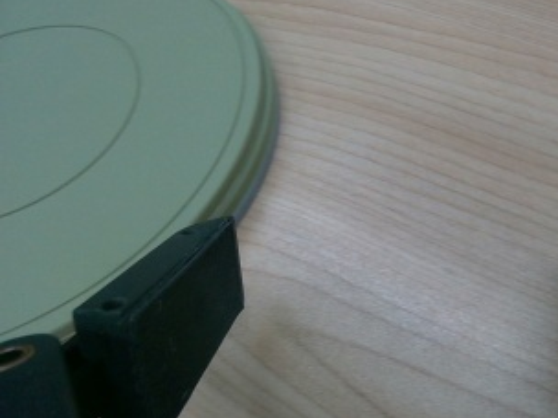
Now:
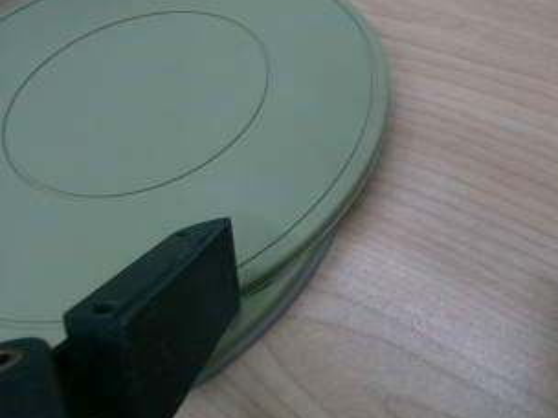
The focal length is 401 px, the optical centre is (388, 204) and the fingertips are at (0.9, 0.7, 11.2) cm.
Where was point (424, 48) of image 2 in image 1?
[354, 16]
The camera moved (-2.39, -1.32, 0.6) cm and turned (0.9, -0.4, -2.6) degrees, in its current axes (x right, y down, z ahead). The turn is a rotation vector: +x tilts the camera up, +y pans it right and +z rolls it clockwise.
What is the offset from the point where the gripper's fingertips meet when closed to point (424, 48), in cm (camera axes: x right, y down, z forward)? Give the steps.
Same point in image 1: (354, 16)
Lens distortion: small
Without the rotation = (354, 16) rotated by (-0.9, 0.4, 2.6) degrees = (365, 22)
Parallax in x = 365 - 424 = -59 px
Pixels from centre = 365 - 388 = -23 px
Depth = (focal length · move right - pixels from centre · move ahead) / parallax = (401 · (-2.39) - (-23) · 0.6) / (-59) = (-958.39 - (-13.8)) / (-59) = -944.59 / (-59) = 16.0 cm
Right of the camera = (x - centre x) · depth / focal length = (424 - 388) · 16.0 / 401 = 1.4 cm
Down from the camera = (y - centre y) · depth / focal length = (48 - 204) · 16.0 / 401 = -6.2 cm
Offset = (right, down, depth) - fingertips = (1.4, -6.2, 16.0) - (0.9, 0.7, 11.2) = (0.5, -6.9, 4.8) cm
Is that point where the fingertips would close? no
